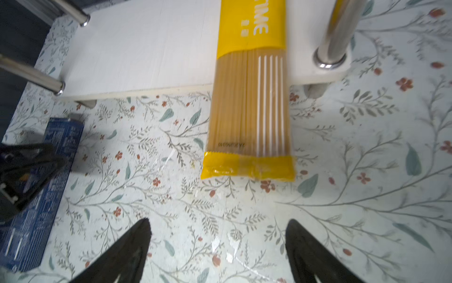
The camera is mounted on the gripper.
Query: Give the horizontal offset in the image from the fingertips to the yellow spaghetti bag at (249, 110). Give it in mm.
Result: Best guess: 30 millimeters right.
Query: Give the horizontal offset in the image from the fingertips to the white shelf board at (146, 49). Give it in mm.
Result: Best guess: 124 millimeters left.
Query: How much approach distance remains between the fingertips and the yellow spaghetti bag at (249, 110) (mm)?
Result: That'd be 94 millimeters.
Query: Would a 120 millimeters advance of the TCP along its approach vector fall short of the white shelf board at (146, 49)?
Result: yes
